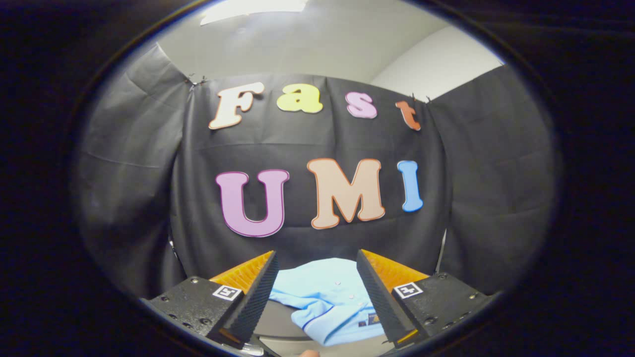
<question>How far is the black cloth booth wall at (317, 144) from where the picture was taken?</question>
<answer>About 0.657 m</answer>
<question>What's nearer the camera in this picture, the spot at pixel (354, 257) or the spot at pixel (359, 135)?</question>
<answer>The spot at pixel (354, 257)</answer>
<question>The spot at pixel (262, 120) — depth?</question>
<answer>About 0.636 m</answer>
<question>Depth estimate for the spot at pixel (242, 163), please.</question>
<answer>About 0.589 m</answer>
